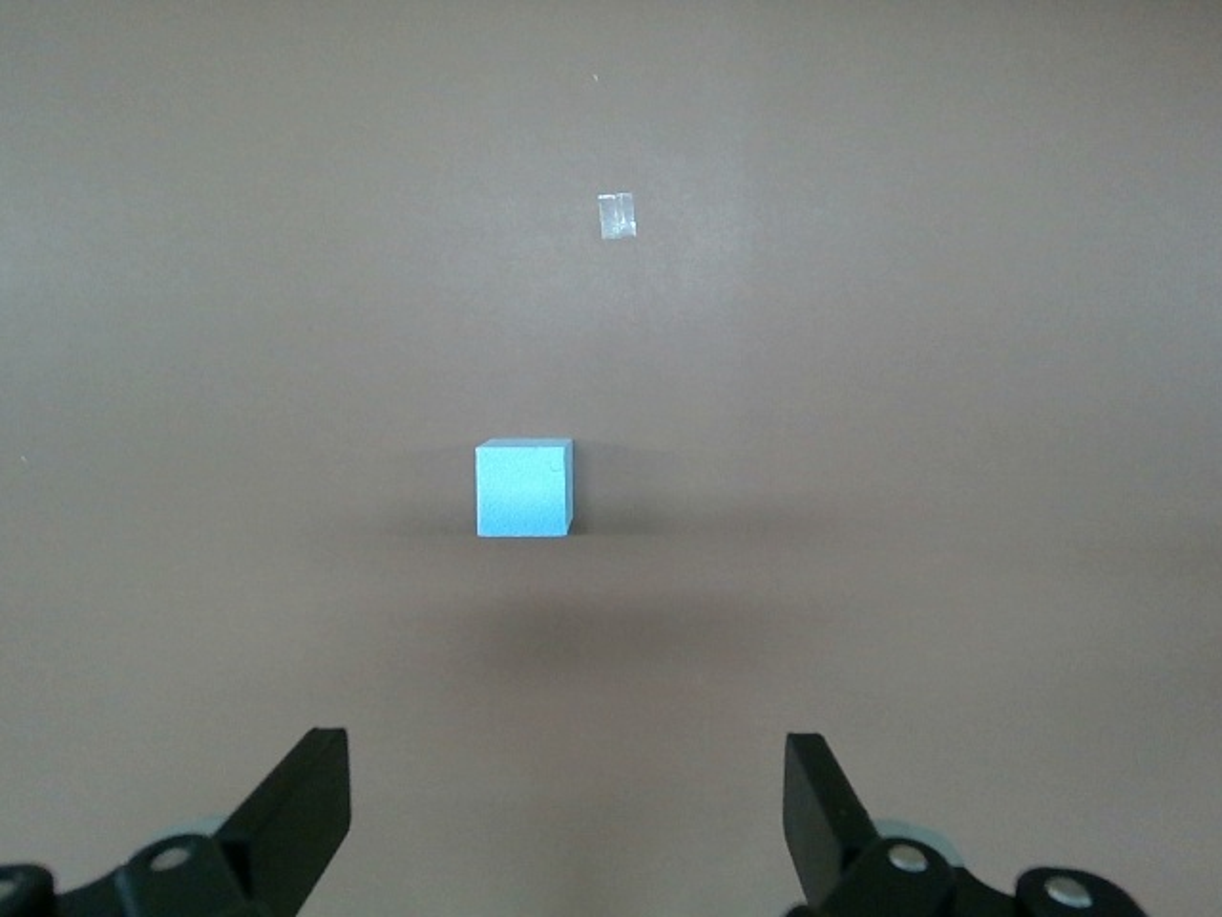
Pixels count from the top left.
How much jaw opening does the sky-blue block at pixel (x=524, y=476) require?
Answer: Roughly 6.3 cm
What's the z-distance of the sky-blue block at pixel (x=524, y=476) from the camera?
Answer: Roughly 48.5 cm
